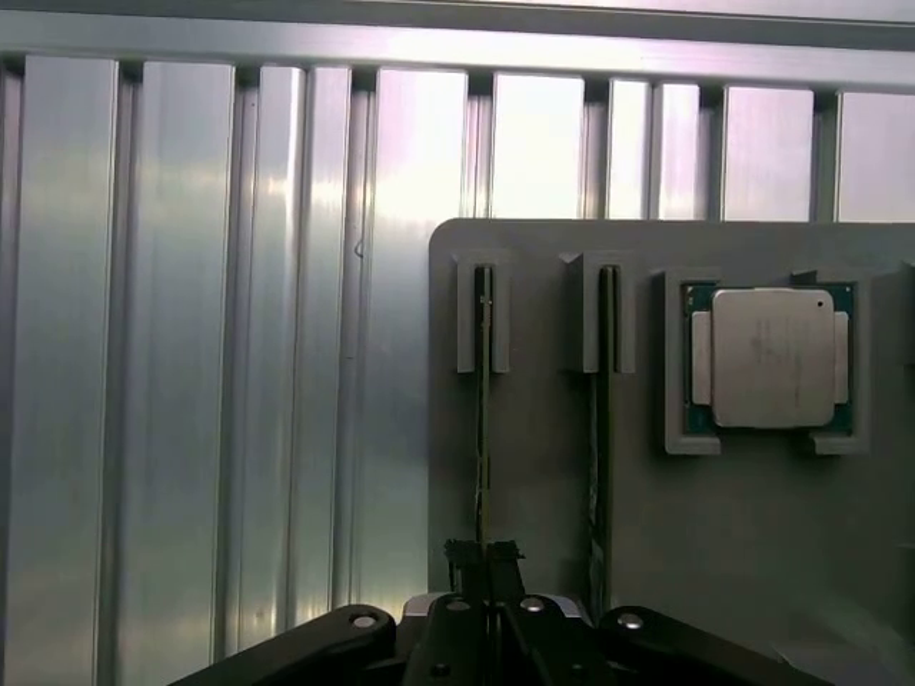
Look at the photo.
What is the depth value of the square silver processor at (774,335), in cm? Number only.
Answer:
17.1
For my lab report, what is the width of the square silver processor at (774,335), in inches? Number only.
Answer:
1.5
